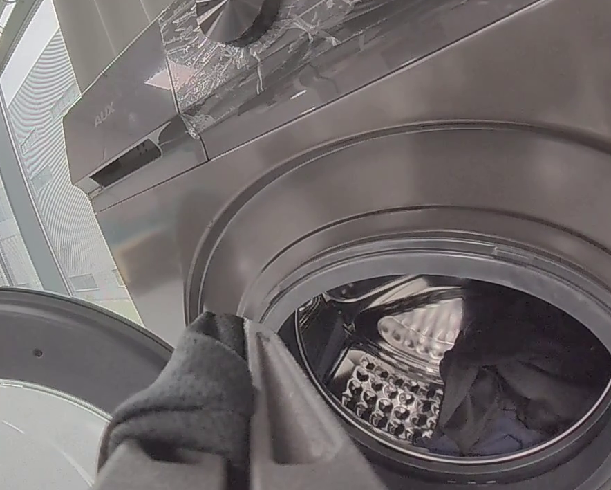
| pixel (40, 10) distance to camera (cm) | 127.3 |
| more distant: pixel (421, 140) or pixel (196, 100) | pixel (196, 100) |
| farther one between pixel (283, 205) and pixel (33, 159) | pixel (33, 159) |
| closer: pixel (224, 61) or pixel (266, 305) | pixel (224, 61) |
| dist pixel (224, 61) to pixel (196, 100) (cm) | 3.7 |
